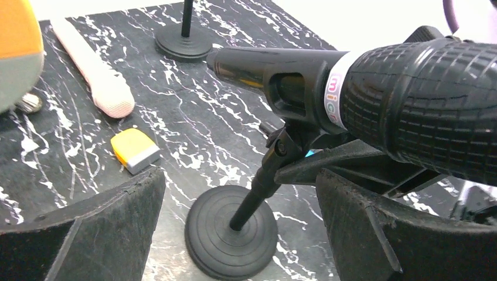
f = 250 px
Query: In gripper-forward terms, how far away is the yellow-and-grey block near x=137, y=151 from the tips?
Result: 10.9 centimetres
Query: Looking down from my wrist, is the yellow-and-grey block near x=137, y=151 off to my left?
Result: yes
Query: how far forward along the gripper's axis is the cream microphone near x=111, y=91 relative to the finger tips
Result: 18.4 centimetres
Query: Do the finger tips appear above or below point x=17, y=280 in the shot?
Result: above
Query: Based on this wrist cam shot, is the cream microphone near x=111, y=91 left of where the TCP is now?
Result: yes
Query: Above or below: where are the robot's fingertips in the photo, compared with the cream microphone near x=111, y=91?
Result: below
